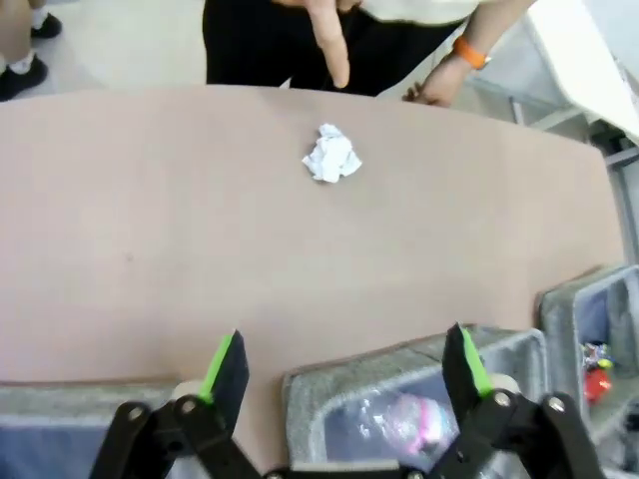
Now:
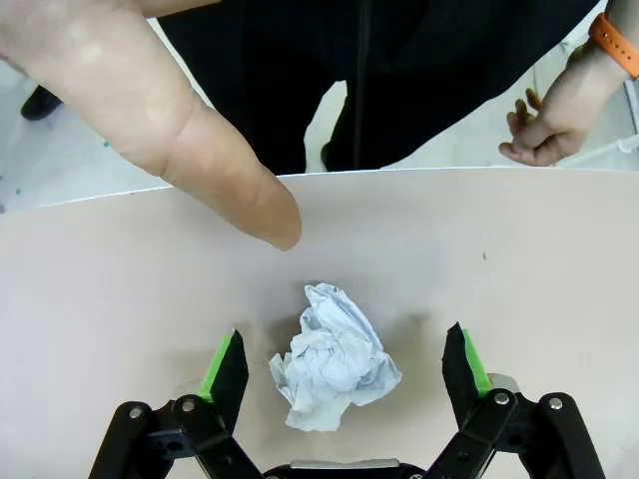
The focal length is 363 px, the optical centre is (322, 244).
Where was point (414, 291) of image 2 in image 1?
[362, 140]
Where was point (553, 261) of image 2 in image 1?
[425, 141]
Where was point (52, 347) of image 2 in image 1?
[179, 153]
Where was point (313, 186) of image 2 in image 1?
[319, 94]
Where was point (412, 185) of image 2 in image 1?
[359, 100]
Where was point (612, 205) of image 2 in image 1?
[458, 124]
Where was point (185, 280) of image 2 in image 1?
[264, 123]
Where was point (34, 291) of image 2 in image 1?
[169, 125]
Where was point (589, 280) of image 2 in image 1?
[446, 154]
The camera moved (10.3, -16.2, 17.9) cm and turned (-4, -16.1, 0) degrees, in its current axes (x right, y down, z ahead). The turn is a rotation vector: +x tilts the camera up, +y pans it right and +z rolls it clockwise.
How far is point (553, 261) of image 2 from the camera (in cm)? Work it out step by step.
In image 1: (425, 141)
Lens distortion: too large to triangulate
Estimated depth ≈ 17.7 cm
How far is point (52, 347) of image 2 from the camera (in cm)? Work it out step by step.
In image 1: (179, 153)
Lens distortion: too large to triangulate
Estimated depth ≈ 15.1 cm
